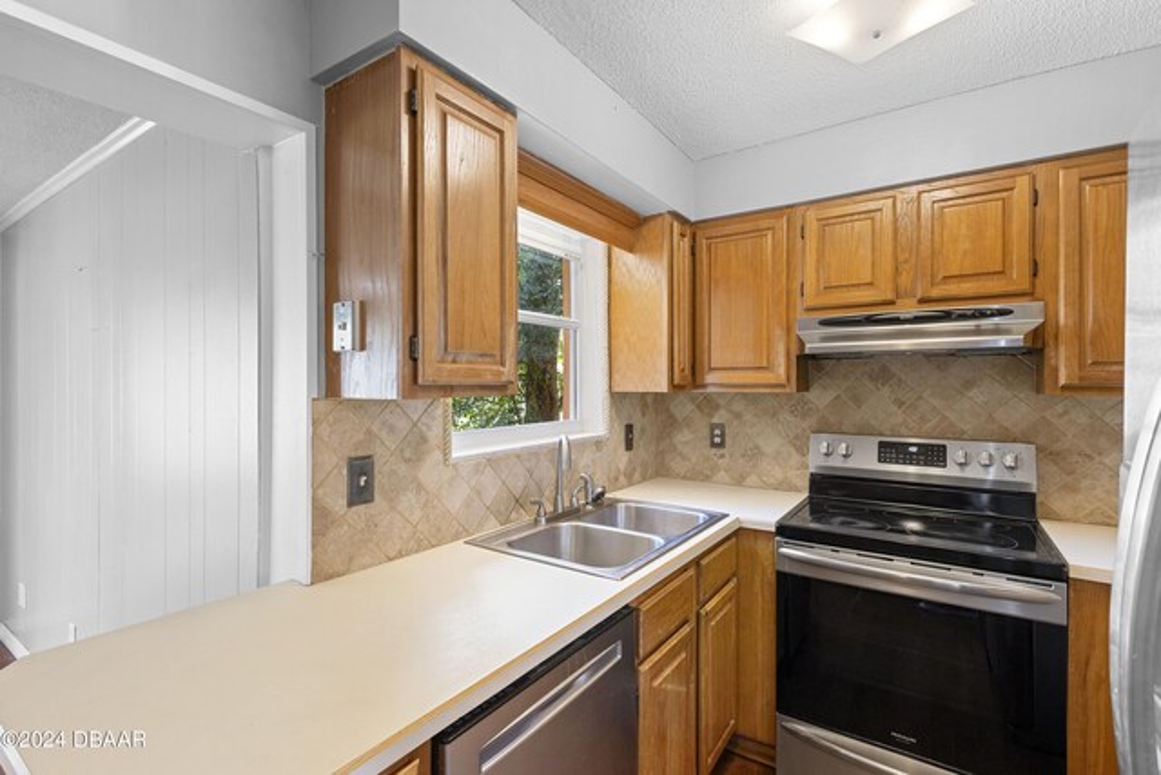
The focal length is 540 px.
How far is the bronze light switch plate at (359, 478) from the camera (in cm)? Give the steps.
Opposite edges: (360, 455), (360, 505)
Real size: about 13.3 cm
Size in pixels = 505 - 455 = 50 px
Distance from the camera = focal length * real size / size in pixels = 540 * 13.3 / 50 = 143.6 cm
